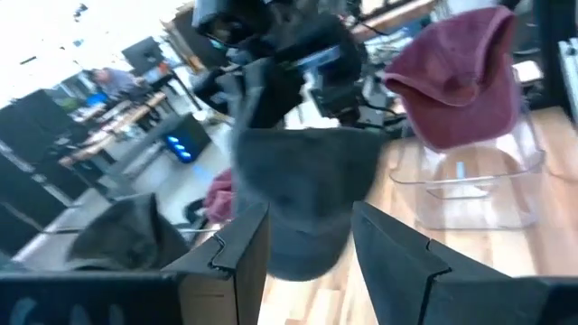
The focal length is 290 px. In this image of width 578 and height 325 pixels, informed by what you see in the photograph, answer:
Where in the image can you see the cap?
(307, 203)

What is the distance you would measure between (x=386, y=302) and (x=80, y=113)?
3902 mm

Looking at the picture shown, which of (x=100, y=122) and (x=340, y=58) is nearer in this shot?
(x=340, y=58)

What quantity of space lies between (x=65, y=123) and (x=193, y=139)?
133.3 cm

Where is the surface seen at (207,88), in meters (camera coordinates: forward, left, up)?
(0.311, 0.090, 0.082)

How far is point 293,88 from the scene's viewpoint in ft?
0.85

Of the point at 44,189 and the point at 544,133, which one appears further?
the point at 44,189

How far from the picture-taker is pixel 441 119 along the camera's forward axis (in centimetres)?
49.4

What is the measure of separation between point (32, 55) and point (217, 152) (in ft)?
7.08

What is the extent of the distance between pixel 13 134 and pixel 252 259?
3.90 m

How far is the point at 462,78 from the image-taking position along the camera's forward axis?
1.473 ft

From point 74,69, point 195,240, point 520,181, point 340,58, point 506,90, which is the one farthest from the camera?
point 74,69

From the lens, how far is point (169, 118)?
353.1 centimetres

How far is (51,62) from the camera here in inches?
124.16

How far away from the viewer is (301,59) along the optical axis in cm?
24.8

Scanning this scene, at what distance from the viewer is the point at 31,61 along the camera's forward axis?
3.06 meters

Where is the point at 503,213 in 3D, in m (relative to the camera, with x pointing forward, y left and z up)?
(0.385, -0.282, -0.065)

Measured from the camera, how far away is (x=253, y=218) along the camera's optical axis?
0.291ft
